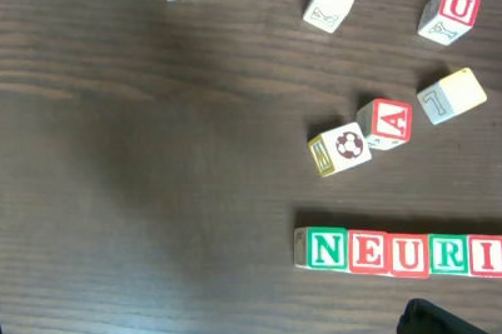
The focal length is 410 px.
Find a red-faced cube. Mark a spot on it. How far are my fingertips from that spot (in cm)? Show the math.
Where the fingertips would meet: at (191, 323), depth: about 9.5 cm
Red-faced cube: at (386, 115), depth: about 30.5 cm
Forward = object depth - fingertip depth = 30.5 - 9.5 = 21.0 cm
Right of the fingertips: about 14.4 cm
Down from the fingertips: about -8.2 cm
Straight-line distance = sqrt(forward^2 + right^2 + down^2) = sqrt(21.0^2 + 14.4^2 + (-8.2)^2) = 26.8 cm
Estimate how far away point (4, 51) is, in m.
0.324
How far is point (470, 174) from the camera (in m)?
0.335
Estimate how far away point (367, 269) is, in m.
0.286
